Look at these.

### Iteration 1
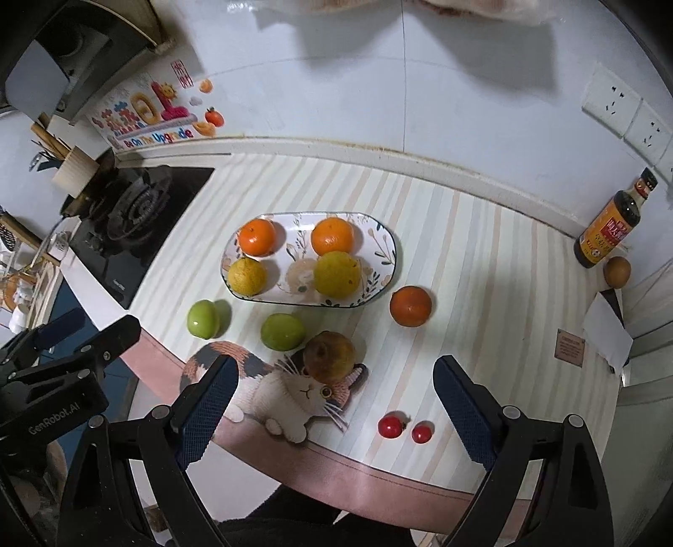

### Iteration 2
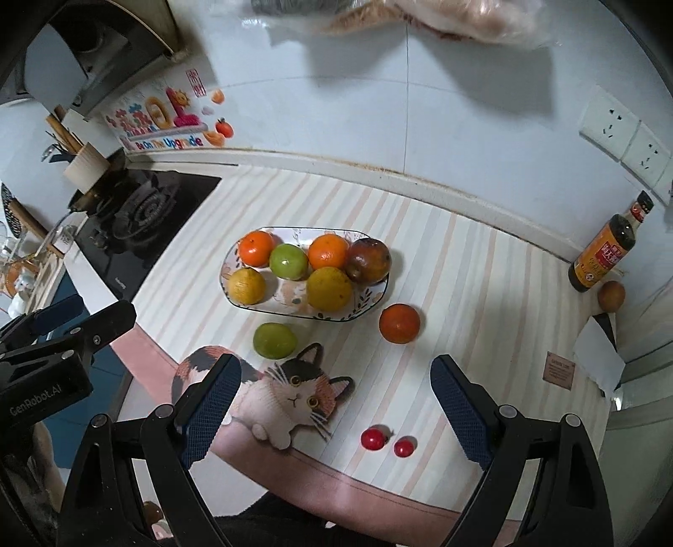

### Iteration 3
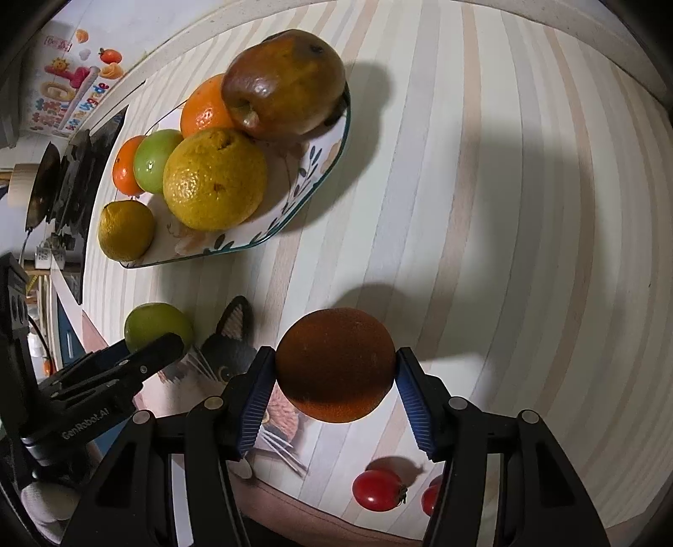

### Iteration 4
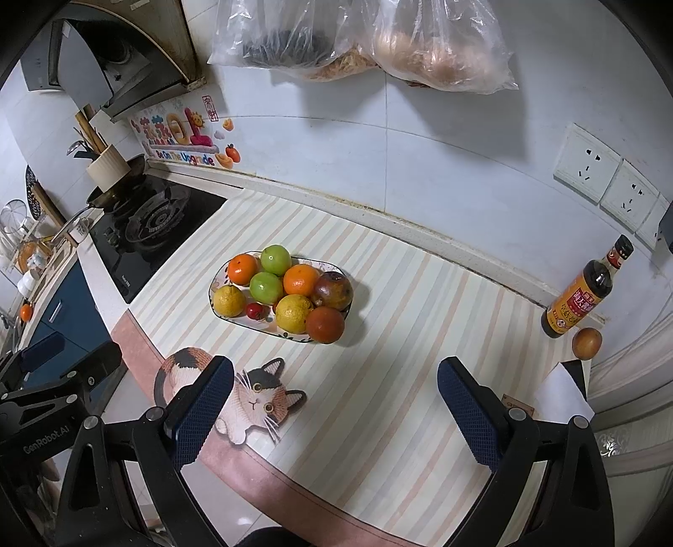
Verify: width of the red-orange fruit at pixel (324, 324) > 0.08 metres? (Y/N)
N
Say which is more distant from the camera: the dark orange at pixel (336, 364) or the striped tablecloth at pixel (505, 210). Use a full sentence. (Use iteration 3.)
Depth comparison of the dark orange at pixel (336, 364) and the striped tablecloth at pixel (505, 210): the farther is the striped tablecloth.
